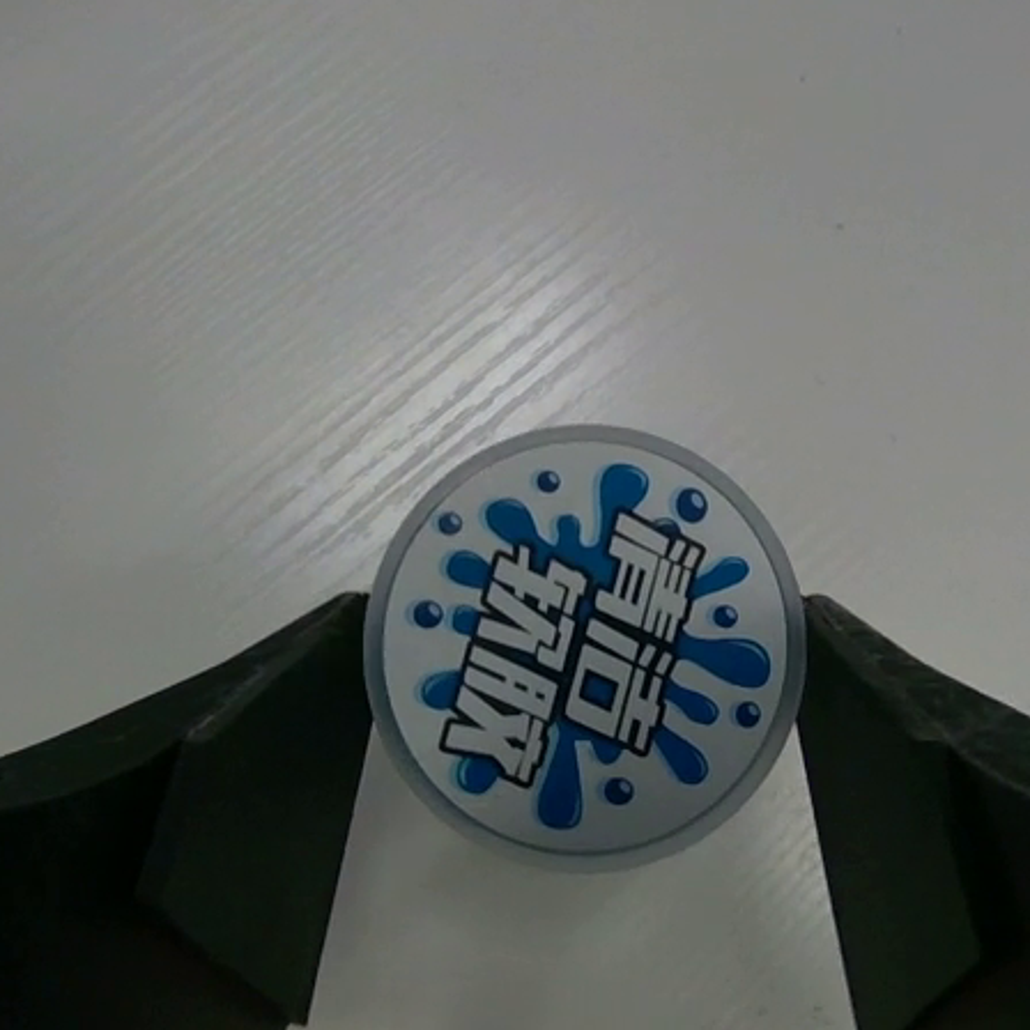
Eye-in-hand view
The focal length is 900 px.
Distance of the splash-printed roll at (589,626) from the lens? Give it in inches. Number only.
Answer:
4.6
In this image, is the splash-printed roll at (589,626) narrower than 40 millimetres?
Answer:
Nope.
